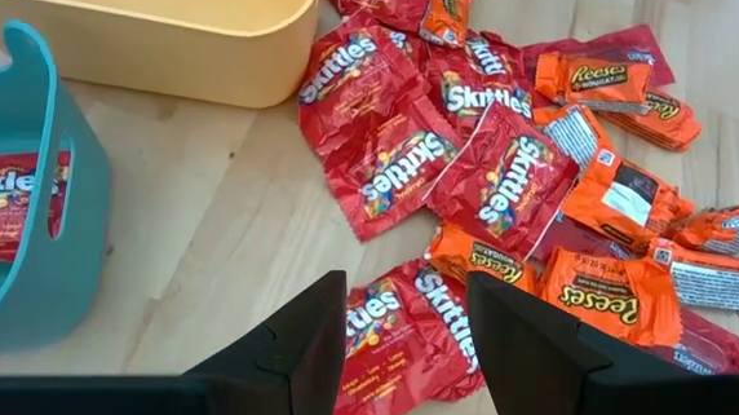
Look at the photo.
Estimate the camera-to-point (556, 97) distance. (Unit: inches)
11.4
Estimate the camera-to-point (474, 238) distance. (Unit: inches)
8.9
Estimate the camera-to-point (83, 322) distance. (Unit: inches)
8.3
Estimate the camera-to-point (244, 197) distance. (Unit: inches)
9.7
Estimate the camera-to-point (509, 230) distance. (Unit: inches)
9.4
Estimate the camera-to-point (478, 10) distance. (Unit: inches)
12.6
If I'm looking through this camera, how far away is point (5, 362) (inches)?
8.0
